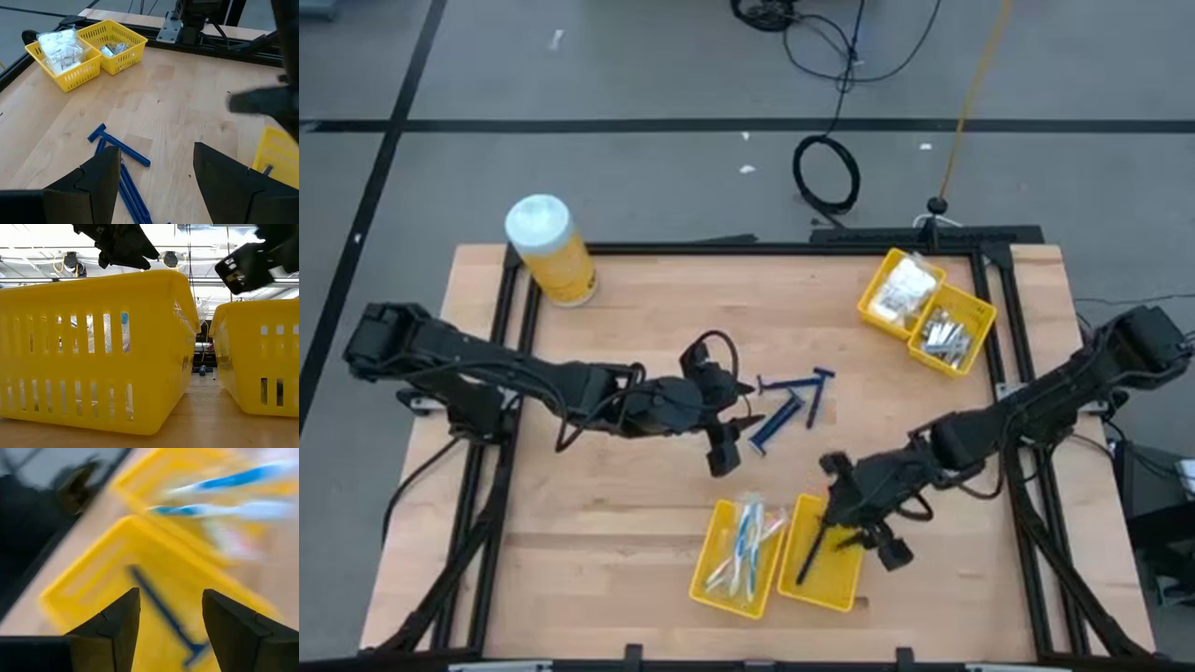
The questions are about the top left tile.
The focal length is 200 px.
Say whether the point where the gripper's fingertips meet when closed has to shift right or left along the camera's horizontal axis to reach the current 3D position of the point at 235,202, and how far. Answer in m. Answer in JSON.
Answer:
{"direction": "right", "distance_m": 0.026}

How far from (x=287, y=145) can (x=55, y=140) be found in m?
0.364

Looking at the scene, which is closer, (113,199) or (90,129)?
(113,199)

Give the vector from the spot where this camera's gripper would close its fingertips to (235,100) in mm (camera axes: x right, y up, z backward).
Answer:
(79, 31, -90)

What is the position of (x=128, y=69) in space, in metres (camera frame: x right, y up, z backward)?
(-0.050, 0.101, -0.475)

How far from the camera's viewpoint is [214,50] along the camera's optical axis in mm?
507

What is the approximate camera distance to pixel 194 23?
0.493 metres

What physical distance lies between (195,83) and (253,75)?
13.8 cm

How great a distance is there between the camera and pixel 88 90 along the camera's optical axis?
1.392 feet

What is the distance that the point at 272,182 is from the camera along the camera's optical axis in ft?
0.219

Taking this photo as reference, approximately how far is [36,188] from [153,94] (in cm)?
26.6

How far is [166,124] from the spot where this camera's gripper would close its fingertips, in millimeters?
262

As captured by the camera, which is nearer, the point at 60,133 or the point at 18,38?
the point at 60,133

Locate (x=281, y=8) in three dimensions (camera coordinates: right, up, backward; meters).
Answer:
(0.126, 0.099, -0.200)

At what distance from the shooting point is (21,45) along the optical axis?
210.3 cm

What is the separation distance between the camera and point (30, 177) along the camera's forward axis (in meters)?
0.294

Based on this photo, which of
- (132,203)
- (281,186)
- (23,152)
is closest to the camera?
(281,186)

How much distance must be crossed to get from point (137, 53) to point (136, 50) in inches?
0.41

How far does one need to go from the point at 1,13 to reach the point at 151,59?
3.173 metres

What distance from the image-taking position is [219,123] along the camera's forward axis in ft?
1.233

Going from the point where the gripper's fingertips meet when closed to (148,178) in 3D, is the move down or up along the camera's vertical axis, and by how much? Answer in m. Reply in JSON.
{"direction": "down", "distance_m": 0.080}

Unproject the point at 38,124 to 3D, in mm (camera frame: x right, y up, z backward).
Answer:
(-206, -22, -360)

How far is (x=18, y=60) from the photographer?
463 millimetres

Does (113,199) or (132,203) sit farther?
(132,203)

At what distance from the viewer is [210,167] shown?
87 millimetres

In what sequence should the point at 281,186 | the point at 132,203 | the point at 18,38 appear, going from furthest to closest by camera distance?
1. the point at 18,38
2. the point at 132,203
3. the point at 281,186
